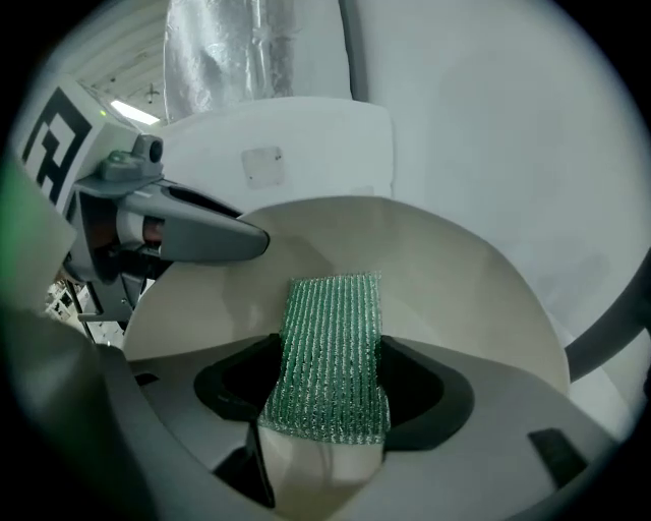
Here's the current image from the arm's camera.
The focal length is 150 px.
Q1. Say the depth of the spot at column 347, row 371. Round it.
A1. ~0.08m

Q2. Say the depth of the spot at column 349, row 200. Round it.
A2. ~0.14m

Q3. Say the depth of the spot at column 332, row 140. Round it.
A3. ~0.21m

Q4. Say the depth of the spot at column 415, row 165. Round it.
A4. ~0.24m

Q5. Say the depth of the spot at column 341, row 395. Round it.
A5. ~0.07m

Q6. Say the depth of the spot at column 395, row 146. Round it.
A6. ~0.25m

